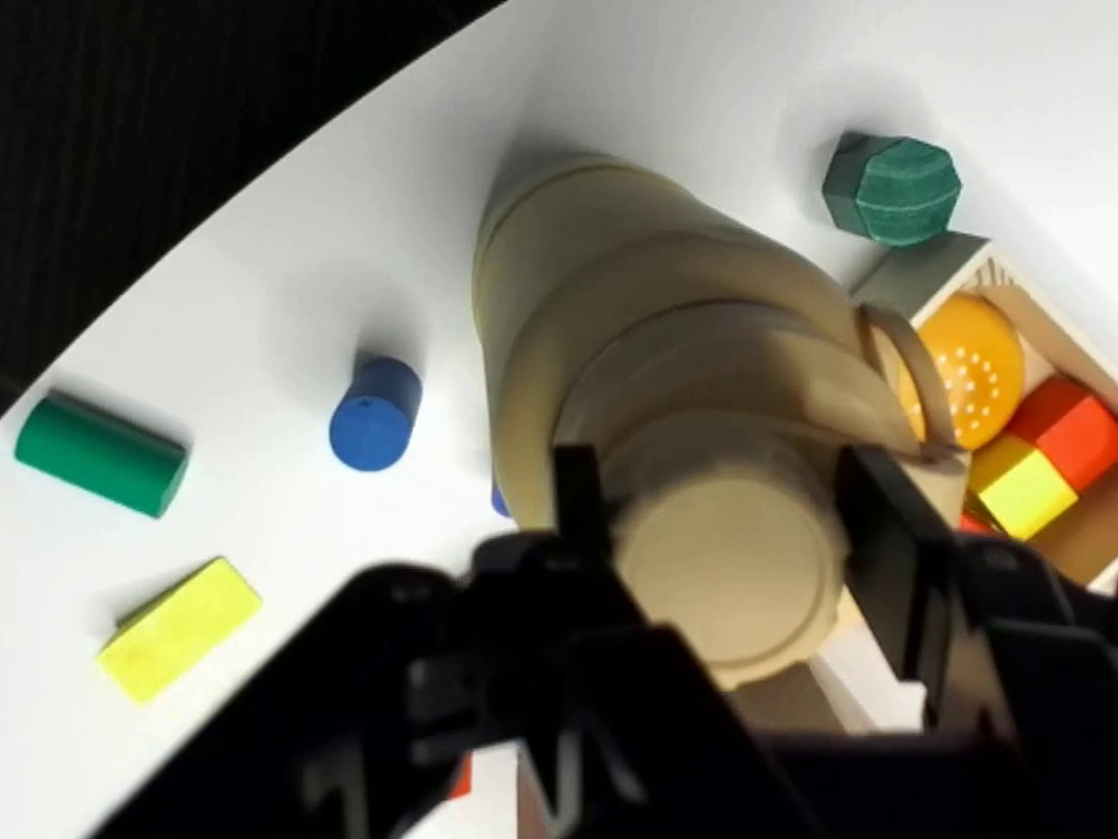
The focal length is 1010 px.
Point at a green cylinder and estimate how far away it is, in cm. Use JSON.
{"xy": [102, 455], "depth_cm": 40.4}
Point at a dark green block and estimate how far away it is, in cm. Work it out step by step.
Pixel: (891, 188)
Edge pixels: (828, 169), (952, 209)
Apparent size = sqrt((952 - 828)**2 + (209 - 169)**2) = 130 px
True size ~ 5.0 cm
Depth = focal length * true size / apparent size = 1010 * 5.0 / 130 = 38.8 cm
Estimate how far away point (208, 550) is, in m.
0.441
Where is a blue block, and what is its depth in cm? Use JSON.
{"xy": [372, 420], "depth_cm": 36.7}
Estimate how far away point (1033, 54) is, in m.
0.399
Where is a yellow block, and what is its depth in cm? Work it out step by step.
Pixel: (181, 630)
Edge pixels: (112, 680), (242, 576)
Apparent size = sqrt((242 - 112)**2 + (680 - 576)**2) = 166 px
True size ~ 6.8 cm
Depth = focal length * true size / apparent size = 1010 * 6.8 / 166 = 41.4 cm
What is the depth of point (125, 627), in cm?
44.0
